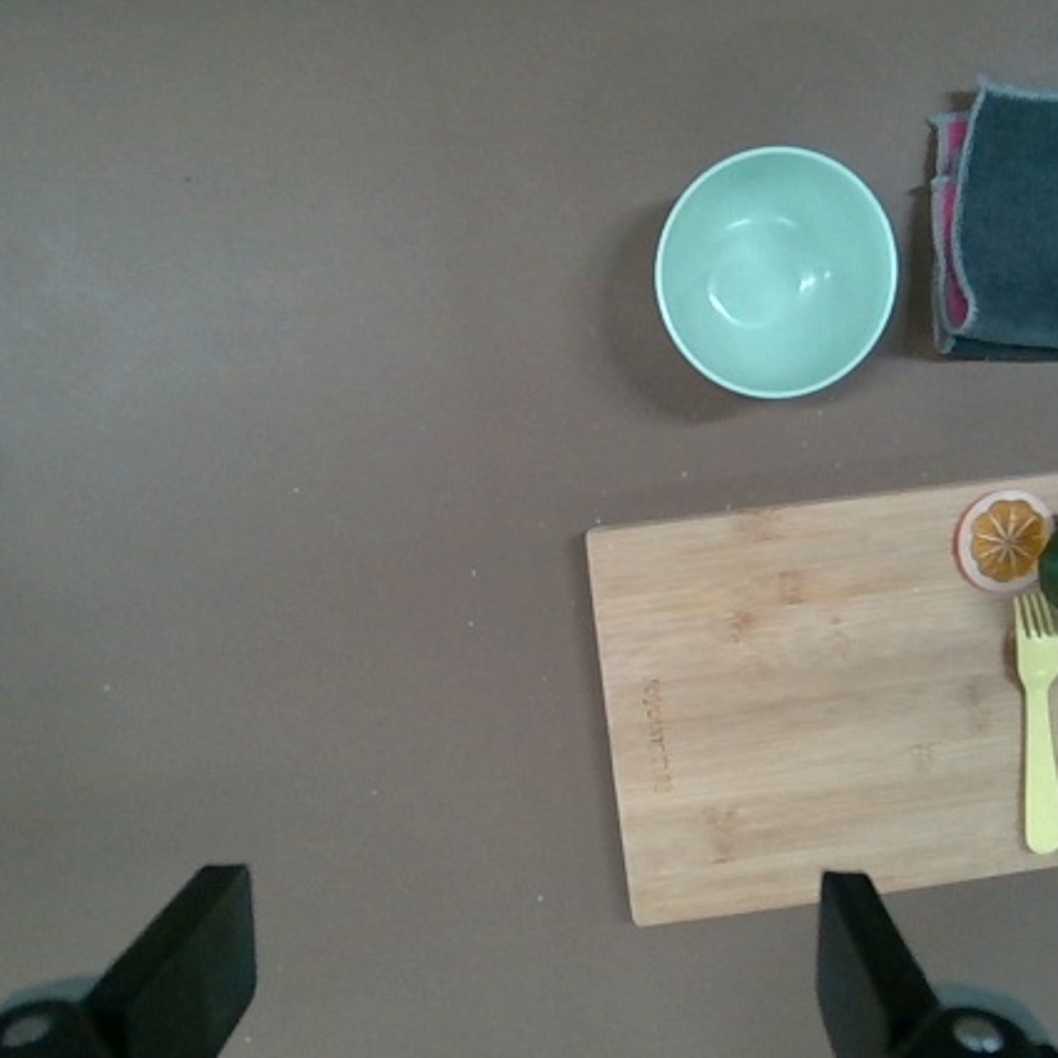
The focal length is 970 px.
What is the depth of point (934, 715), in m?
0.554
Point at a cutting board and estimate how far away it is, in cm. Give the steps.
Position in the image: (815, 700)
Opposite edges: (873, 497), (920, 885)
Size in pixels = sqrt((920 - 873)^2 + (885 - 497)^2) = 391 px
Real size: about 23.6 cm
Depth = focal length * real size / size in pixels = 970 * 23.6 / 391 = 58.5 cm
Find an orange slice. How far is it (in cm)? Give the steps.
Position in the image: (1004, 533)
Opposite edges: (985, 589), (1018, 490)
Size in pixels = sqrt((1018 - 985)^2 + (589 - 490)^2) = 104 px
Real size: about 5.8 cm
Depth = focal length * real size / size in pixels = 970 * 5.8 / 104 = 54.1 cm
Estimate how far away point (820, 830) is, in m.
0.562
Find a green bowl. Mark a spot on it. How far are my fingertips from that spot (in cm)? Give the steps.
Where the fingertips would meet: pixel (545, 895), depth: about 16.4 cm
Green bowl: pixel (777, 247), depth: about 50.6 cm
Ahead = object depth - fingertip depth = 50.6 - 16.4 = 34.2 cm
Right of the fingertips: about 10.0 cm
Down from the fingertips: about -21.6 cm
Distance = sqrt(ahead^2 + right^2 + down^2) = sqrt(34.2^2 + 10.0^2 + (-21.6)^2) = 41.7 cm
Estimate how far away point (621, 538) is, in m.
0.528
